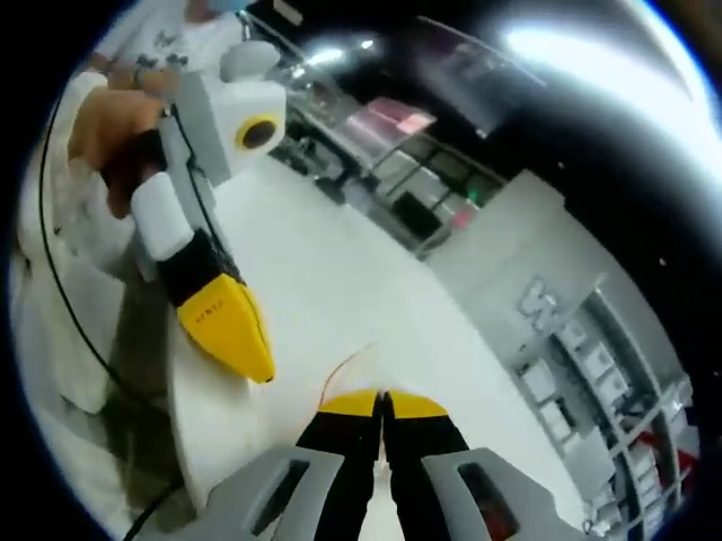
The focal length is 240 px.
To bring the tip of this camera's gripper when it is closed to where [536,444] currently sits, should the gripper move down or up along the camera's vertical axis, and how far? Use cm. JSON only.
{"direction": "down", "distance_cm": 45.8}

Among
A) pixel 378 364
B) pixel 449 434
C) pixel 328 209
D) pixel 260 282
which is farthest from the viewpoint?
pixel 328 209

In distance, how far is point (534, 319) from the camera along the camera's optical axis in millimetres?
2262

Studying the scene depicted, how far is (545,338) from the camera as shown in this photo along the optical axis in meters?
1.711

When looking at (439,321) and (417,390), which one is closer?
(417,390)

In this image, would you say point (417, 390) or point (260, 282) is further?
point (417, 390)

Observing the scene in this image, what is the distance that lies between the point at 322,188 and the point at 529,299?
2656 mm

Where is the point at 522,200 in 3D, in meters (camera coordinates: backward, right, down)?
(-2.485, 1.874, -1.025)

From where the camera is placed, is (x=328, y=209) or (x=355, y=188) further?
(x=355, y=188)

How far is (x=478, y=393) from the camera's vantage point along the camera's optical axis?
393 millimetres

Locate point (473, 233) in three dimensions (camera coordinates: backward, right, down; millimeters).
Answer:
(-2731, 1212, -580)

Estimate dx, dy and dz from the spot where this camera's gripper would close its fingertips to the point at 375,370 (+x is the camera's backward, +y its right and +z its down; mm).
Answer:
(-76, -11, 24)

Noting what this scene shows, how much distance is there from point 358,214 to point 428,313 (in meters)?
0.379

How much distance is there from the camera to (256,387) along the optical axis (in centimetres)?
10.5

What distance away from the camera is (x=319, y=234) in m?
0.330

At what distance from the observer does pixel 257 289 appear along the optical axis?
0.158 m

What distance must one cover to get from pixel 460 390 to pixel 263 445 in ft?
1.082

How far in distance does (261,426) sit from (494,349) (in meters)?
2.789

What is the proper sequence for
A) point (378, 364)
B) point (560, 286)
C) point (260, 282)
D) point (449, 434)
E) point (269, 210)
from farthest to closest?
1. point (560, 286)
2. point (269, 210)
3. point (378, 364)
4. point (260, 282)
5. point (449, 434)

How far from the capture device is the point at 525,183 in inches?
98.57

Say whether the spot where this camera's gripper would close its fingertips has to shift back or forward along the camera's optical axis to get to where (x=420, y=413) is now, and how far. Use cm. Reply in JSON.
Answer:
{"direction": "back", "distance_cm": 4.3}

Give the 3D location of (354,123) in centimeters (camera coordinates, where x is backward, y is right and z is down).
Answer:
(-70.1, -6.8, -54.9)

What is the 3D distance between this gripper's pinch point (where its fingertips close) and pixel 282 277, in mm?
125

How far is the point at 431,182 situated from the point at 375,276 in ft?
13.051

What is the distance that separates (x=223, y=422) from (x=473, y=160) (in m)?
4.291

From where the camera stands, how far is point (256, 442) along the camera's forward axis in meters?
0.082

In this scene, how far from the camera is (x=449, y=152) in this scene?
12.343 feet
